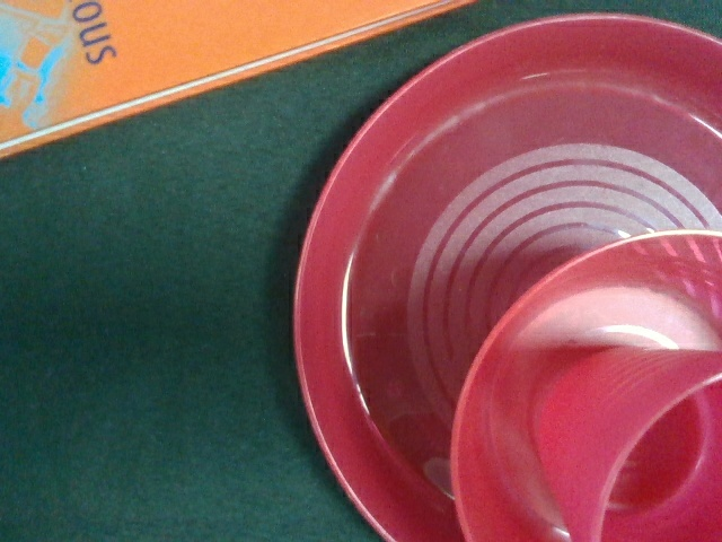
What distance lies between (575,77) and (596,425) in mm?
115

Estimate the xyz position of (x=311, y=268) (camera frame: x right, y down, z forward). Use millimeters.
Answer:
(-16, -1, 213)

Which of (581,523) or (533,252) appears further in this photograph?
(533,252)

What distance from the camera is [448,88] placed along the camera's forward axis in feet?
0.714

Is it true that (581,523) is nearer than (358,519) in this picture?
Yes

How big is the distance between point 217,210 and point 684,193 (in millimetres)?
154

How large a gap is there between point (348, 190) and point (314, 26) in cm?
5.3

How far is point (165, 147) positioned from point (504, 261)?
119 mm

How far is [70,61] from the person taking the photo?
21.5 cm

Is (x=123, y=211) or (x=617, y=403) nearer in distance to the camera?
(x=617, y=403)

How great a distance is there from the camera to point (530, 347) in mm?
224

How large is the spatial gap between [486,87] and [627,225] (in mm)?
65

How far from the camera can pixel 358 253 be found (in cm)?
22.4

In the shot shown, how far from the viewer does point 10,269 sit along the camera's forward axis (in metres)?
0.230

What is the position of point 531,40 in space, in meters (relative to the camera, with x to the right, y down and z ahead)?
(0.053, -0.072, 0.215)

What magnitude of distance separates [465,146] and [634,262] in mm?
64

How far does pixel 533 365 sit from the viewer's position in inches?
8.85

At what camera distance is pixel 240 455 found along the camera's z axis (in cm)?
22.9

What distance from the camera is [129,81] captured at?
0.216 m

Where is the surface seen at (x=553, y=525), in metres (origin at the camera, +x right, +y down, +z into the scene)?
(0.061, 0.081, 0.222)

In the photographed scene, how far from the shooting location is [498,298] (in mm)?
229
